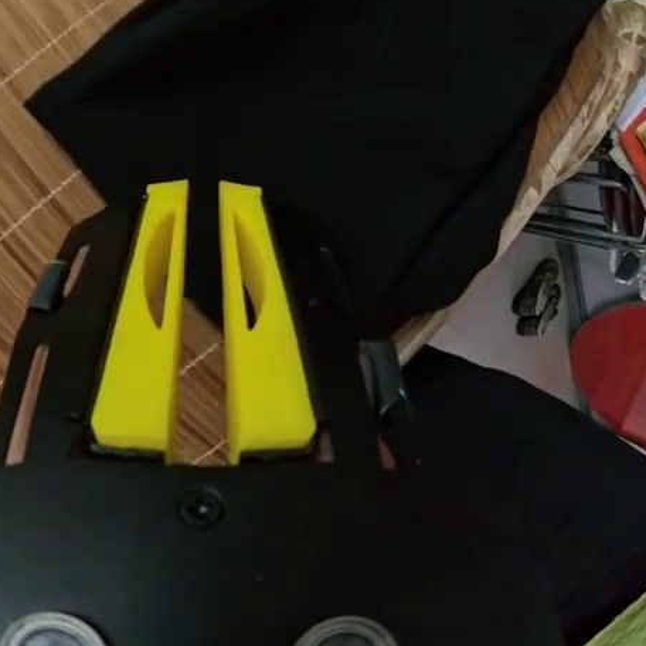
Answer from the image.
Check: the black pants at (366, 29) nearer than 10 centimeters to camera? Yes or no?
No.
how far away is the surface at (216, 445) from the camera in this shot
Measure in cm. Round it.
26 centimeters.
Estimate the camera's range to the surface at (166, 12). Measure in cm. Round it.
14 centimeters.
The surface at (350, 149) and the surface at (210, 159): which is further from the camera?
The surface at (350, 149).
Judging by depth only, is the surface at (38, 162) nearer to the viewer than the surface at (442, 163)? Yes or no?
Yes.
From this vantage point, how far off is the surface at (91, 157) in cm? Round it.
16 centimeters.
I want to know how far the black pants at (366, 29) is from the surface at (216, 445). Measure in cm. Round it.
28 centimeters.
